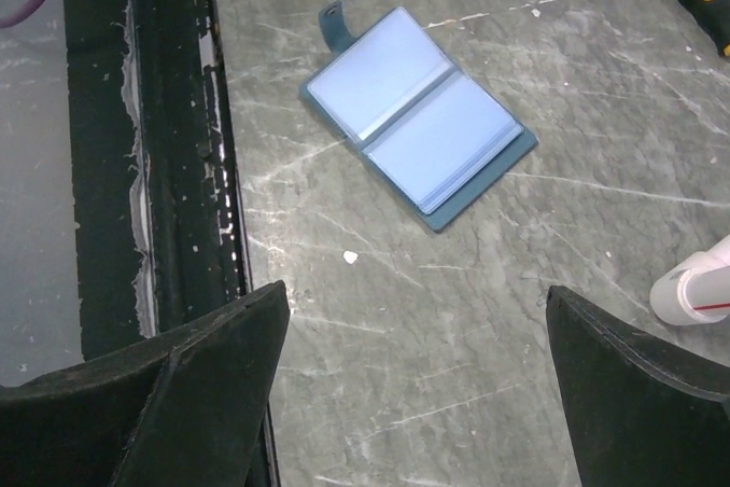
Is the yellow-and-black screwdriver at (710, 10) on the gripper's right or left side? right
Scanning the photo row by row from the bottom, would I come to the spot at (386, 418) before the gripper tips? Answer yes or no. Yes
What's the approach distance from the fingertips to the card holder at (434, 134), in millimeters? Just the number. 196
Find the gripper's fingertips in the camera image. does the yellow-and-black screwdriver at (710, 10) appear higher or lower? Higher
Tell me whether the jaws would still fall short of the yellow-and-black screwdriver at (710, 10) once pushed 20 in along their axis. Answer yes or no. No
